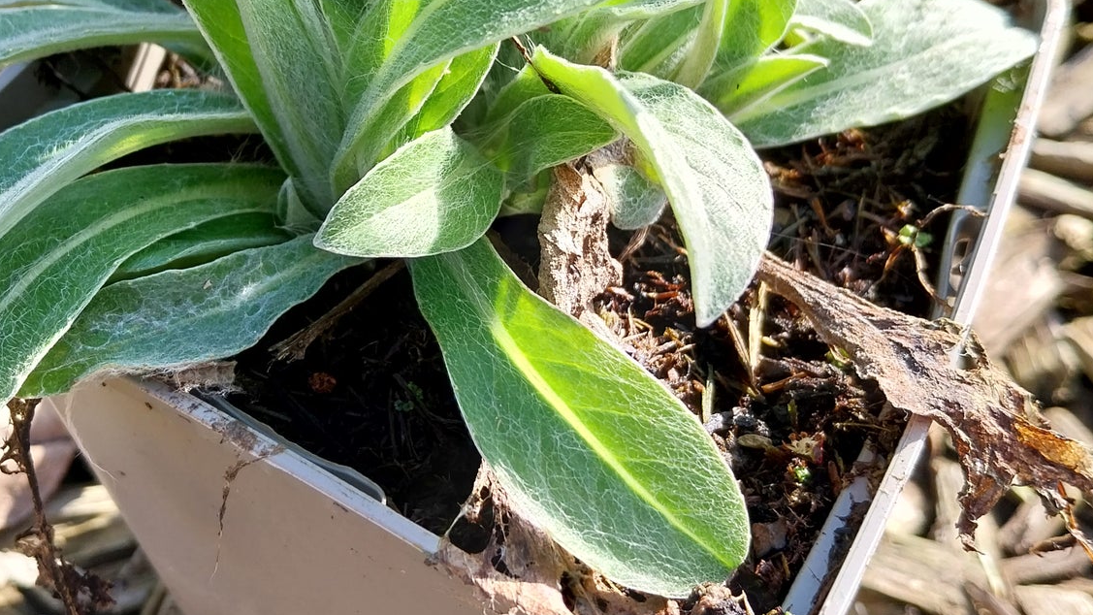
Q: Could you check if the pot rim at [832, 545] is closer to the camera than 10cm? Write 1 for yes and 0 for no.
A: 0
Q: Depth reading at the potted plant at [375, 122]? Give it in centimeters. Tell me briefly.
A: Roughly 21.8cm.
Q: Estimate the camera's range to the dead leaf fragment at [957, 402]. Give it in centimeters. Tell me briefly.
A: Close to 22.2cm.
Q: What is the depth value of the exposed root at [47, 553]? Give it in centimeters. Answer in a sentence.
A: The exposed root at [47, 553] sits about 22.3cm away.
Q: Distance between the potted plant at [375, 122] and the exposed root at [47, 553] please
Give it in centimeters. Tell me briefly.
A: Close to 6.4cm.
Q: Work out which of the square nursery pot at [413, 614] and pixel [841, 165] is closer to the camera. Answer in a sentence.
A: Pretty sure it's the square nursery pot at [413, 614].
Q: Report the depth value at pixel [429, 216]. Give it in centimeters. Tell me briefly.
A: Around 20.8cm.
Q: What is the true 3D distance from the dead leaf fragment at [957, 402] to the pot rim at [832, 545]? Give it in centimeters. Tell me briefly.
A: Approximately 2.2cm.
